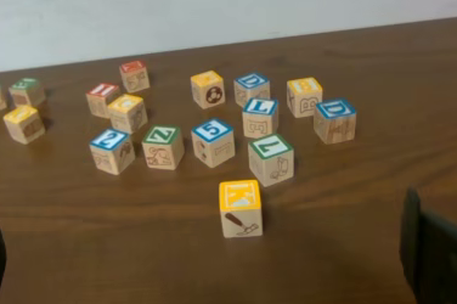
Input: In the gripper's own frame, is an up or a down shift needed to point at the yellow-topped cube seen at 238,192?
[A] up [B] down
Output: [B]
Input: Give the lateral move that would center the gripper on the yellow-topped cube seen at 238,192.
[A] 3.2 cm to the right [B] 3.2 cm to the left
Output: [A]
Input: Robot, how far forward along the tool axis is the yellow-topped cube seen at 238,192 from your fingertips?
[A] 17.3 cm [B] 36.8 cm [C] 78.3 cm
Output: [A]
